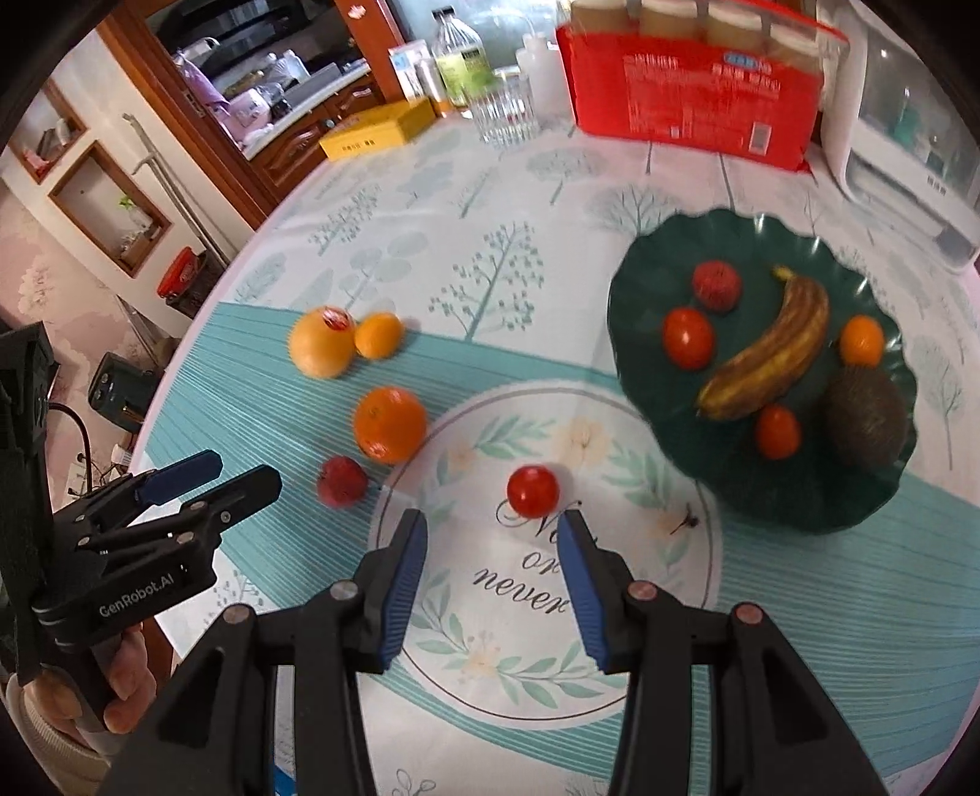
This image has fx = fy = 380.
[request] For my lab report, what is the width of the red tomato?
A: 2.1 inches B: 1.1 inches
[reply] B
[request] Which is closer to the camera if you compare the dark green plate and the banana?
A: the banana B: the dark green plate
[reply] A
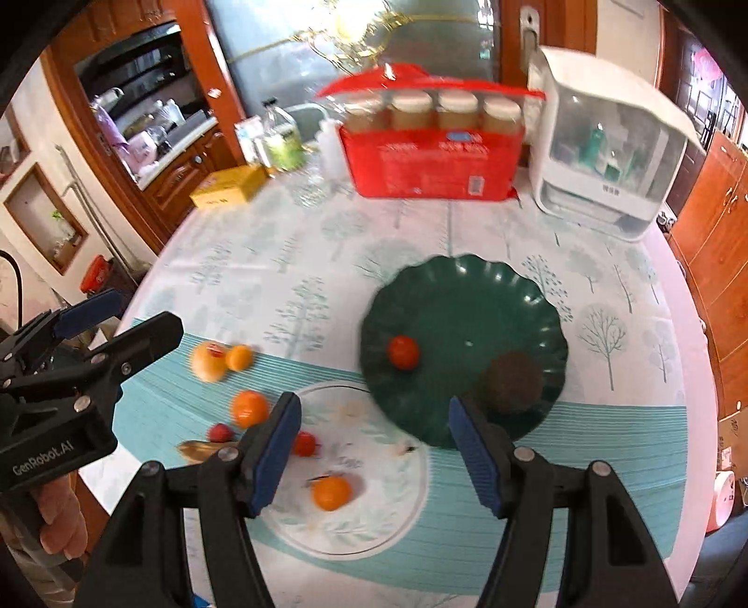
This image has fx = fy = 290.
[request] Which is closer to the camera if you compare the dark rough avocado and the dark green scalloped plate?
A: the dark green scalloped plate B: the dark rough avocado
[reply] B
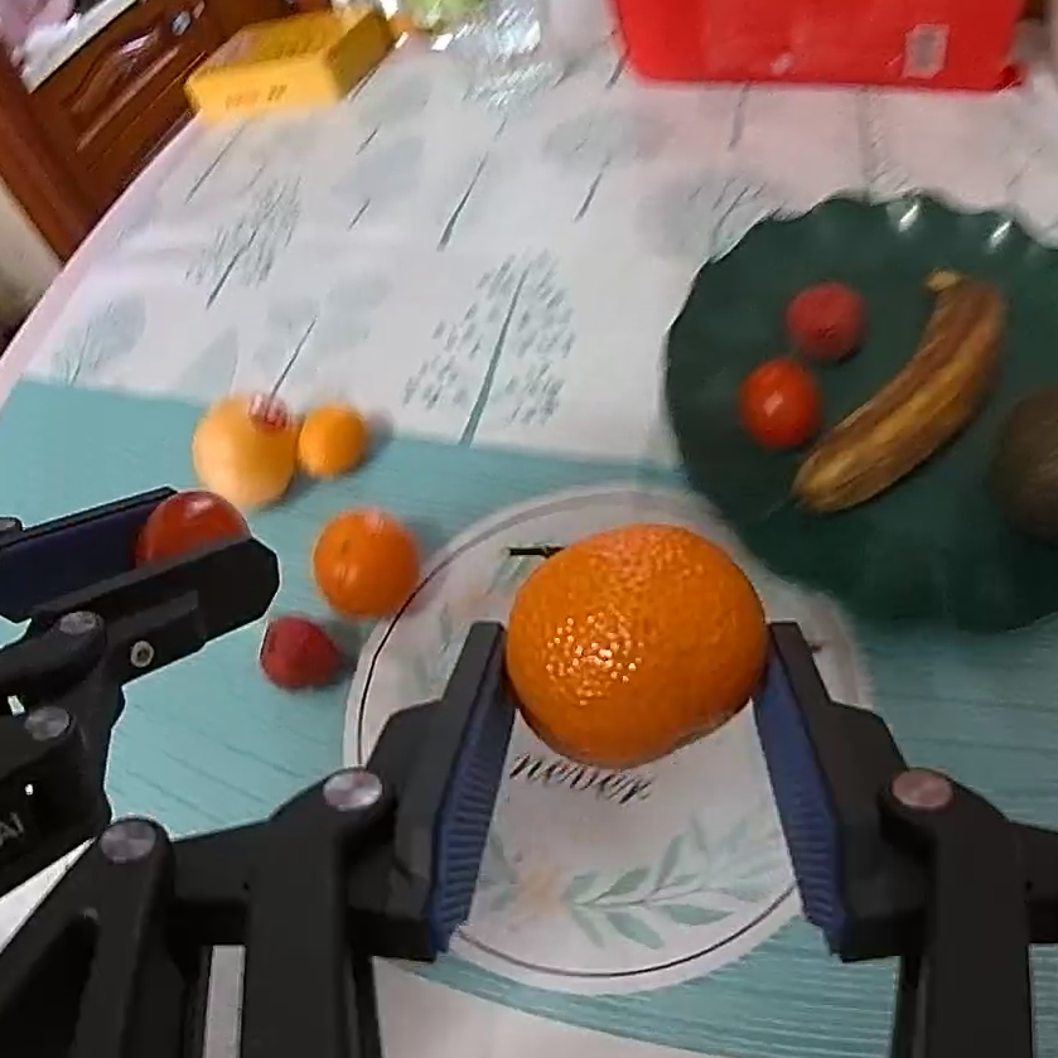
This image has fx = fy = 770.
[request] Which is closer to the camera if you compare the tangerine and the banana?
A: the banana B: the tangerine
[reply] B
